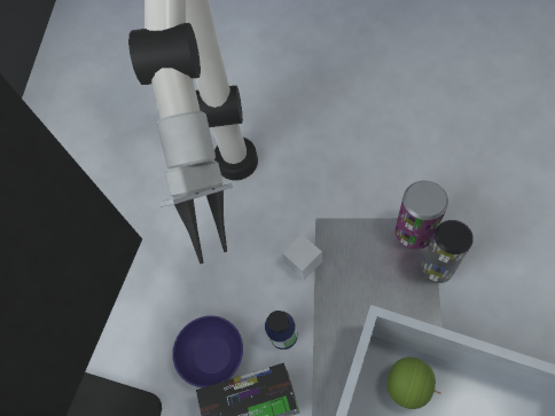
I'm trying to figure out if the can located at <446, 251> or the point at <103, 356> is closer to the camera. Which? Format: JSON
Answer:
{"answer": "can located at <446, 251>"}
i need the depth for the point at <68, 397>
[inches] Round it. Format: JSON
Answer:
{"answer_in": 26}
In this picture, how far from the camera is the bottle located at <281, 329>? [inches] Round it. Format: JSON
Answer:
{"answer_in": 28}
Is the point at <129, 21> in excess of 20 in from the lens? Format: JSON
Answer:
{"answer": true}
I'm wondering how far the bottle located at <281, 329> is from the can located at <446, 251>. [inches] Round it. Format: JSON
Answer:
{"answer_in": 10}
Of the point at <315, 260> and the point at <244, 389>, which lies nearer to the camera? Format: JSON
Answer:
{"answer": "point at <244, 389>"}
hey which is further back, the point at <307, 373> or the point at <125, 64>
Format: JSON
Answer:
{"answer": "point at <125, 64>"}
